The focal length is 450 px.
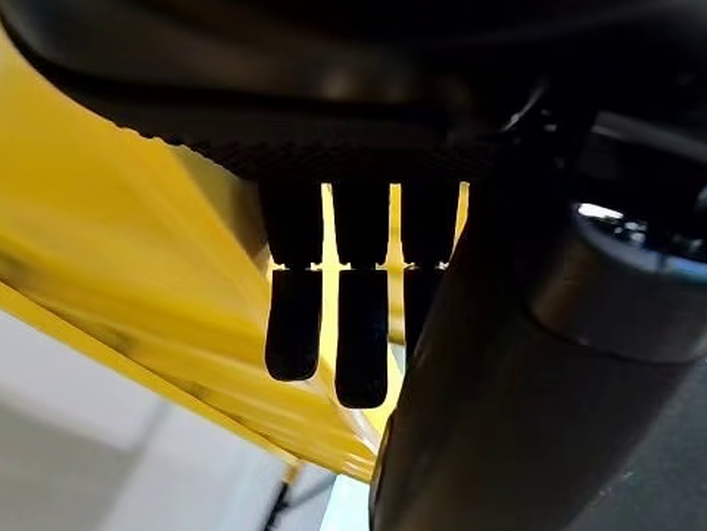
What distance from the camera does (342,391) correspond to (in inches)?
5.83

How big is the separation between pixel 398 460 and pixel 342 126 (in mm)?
68

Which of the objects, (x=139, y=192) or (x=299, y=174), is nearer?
(x=299, y=174)

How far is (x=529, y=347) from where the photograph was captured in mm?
61

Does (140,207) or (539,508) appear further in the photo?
(140,207)

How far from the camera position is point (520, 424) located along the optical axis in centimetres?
7.0

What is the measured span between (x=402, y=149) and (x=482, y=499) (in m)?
0.067

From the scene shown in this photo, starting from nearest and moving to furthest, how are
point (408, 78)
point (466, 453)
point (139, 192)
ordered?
point (408, 78)
point (466, 453)
point (139, 192)

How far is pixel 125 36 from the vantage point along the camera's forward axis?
57mm

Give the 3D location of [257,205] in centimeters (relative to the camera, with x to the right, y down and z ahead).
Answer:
(-3.2, -2.0, 15.4)

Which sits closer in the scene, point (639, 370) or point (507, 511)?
point (639, 370)

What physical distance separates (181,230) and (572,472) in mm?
132

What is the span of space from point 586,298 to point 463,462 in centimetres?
4.1

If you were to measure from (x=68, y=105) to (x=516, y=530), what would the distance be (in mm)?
157

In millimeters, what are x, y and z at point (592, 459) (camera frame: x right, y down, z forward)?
(40, 32, 70)

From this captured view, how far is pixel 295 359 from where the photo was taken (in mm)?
151

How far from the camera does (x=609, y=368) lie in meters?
0.058

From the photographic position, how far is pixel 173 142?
70 millimetres

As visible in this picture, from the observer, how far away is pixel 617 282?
0.052m

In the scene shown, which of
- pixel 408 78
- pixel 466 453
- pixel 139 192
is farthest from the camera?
pixel 139 192

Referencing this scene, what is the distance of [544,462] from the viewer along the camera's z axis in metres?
0.073

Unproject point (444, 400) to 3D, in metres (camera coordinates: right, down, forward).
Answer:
(0.016, 0.024, 0.077)

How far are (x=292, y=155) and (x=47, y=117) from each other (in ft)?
0.355
